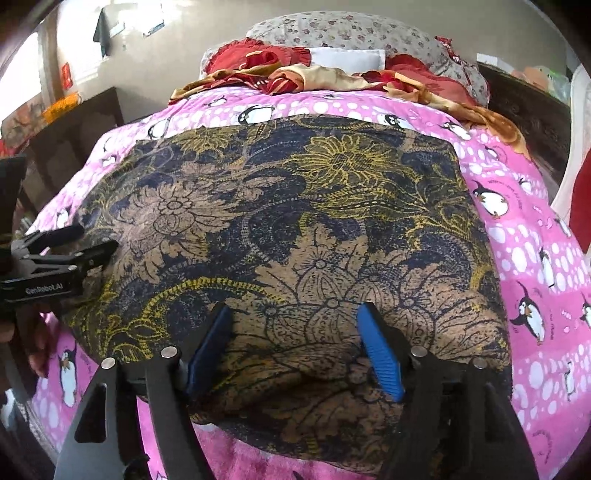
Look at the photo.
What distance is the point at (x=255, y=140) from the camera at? Looks like 22.8 centimeters.
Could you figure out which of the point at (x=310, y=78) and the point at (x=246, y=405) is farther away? The point at (x=310, y=78) is the farther one.
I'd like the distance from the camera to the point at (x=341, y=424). Looks like 7.4 centimeters.
